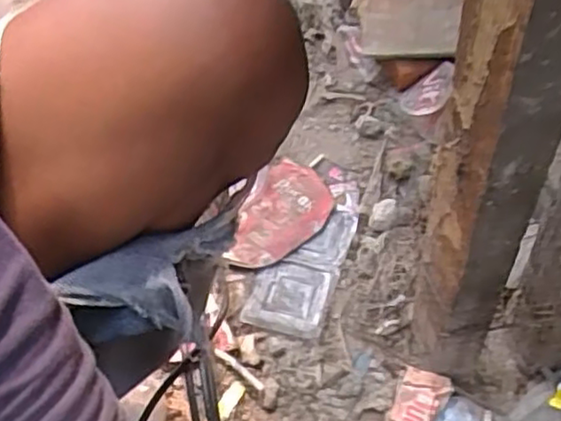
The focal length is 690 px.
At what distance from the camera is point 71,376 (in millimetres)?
272

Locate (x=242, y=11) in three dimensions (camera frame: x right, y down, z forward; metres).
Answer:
(-0.017, -0.089, 0.312)

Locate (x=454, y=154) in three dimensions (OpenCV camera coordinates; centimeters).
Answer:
(10.8, -3.5, 43.0)

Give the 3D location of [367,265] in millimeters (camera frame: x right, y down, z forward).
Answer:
(88, 56, 705)

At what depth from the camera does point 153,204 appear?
1.119ft

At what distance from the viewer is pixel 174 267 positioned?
36.9cm

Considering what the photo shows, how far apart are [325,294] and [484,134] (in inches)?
13.27

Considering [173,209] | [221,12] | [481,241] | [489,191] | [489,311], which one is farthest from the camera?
[489,311]

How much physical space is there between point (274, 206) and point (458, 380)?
0.257 metres

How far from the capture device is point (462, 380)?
2.090ft

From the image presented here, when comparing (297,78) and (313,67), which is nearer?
(297,78)

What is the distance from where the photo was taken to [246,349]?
658mm

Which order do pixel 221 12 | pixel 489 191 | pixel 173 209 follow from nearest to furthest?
1. pixel 221 12
2. pixel 173 209
3. pixel 489 191

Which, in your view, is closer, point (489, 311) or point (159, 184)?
point (159, 184)

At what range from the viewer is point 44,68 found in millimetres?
330

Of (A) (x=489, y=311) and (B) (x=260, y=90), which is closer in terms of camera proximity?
(B) (x=260, y=90)

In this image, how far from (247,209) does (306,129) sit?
0.470ft

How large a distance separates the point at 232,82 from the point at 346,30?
0.590 meters

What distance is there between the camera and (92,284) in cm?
34.8

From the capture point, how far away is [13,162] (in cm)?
33.0

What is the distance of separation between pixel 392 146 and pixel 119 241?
50.4cm

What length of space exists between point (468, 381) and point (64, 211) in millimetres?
441

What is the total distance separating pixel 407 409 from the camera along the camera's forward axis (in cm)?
62.0
